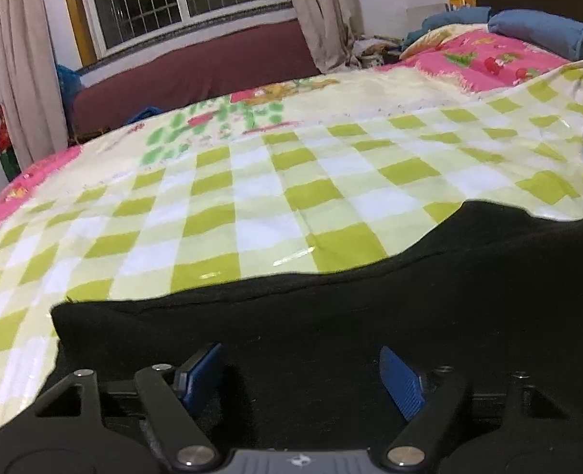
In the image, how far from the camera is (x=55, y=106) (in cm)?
180.9

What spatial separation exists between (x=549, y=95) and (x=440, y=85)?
26.7 centimetres

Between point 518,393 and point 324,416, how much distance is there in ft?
0.268

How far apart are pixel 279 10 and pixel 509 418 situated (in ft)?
7.747

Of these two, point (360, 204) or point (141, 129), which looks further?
point (141, 129)

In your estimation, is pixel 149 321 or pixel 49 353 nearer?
pixel 149 321

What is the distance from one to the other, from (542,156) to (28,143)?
2533mm

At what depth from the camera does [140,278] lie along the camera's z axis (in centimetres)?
28.4

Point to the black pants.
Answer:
(465,298)

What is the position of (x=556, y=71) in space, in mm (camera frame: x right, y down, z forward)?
(562, -374, 555)

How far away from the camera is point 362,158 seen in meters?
0.435

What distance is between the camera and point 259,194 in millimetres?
399

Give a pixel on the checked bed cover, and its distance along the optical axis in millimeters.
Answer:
[259, 182], 427 millimeters

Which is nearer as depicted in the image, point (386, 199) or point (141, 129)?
point (386, 199)

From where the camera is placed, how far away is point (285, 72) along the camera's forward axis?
6.489ft

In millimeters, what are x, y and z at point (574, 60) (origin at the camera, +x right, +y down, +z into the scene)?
(634, -424, 550)

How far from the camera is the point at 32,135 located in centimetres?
179.9

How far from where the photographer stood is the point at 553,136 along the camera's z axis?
43.0cm

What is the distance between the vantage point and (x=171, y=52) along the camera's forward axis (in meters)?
1.932
